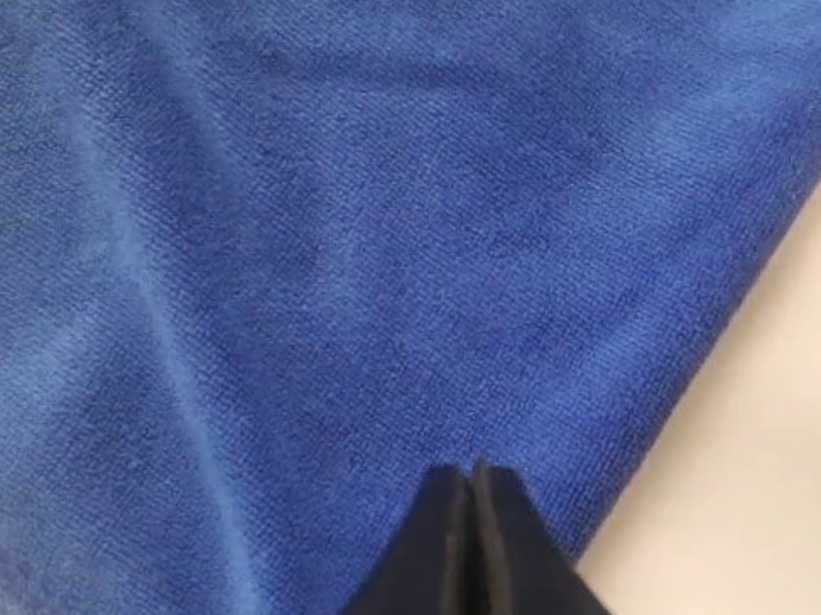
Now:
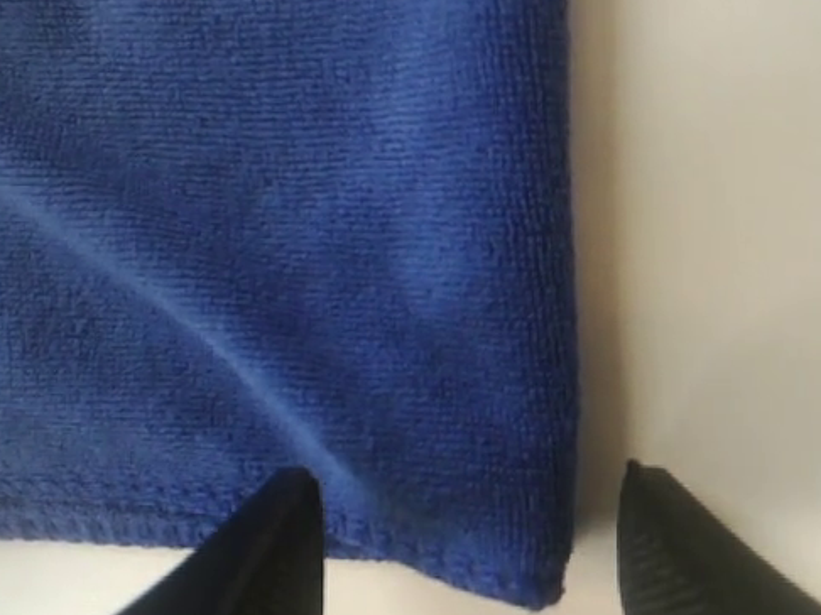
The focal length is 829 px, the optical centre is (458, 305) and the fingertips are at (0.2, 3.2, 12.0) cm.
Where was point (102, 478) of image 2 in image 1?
[48, 584]
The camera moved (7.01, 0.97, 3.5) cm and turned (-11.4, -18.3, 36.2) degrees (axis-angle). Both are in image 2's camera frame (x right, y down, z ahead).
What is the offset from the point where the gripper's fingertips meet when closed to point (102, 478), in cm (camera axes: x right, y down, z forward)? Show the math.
In image 1: (48, 584)
Lens distortion: small
Corrected for the turn = (48, 584) rotated by (11.4, 18.3, -36.2) degrees = (501, 494)
Disparity in x = 501 − 102 = 399 px
Pixels from centre = 501 − 458 = 43 px
Depth = (focal length × move right − pixels from centre × move ahead) ÷ disparity = (829 × 7.01 − 43 × 3.5) ÷ 399 = (5811.29 − 150.5) ÷ 399 = 5660.79 ÷ 399 = 14.2 cm
Right of the camera = (x − centre x) × depth ÷ focal length = (102 − 458) × 14.2 ÷ 829 = -6.1 cm
Down from the camera = (y − centre y) × depth ÷ focal length = (478 − 305) × 14.2 ÷ 829 = 3.0 cm
Offset = (right, down, depth) − fingertips = (-6.1, 3.0, 14.2) − (0.2, 3.2, 12.0) = (-6.3, -0.2, 2.2) cm
Is that point where the fingertips would close? no
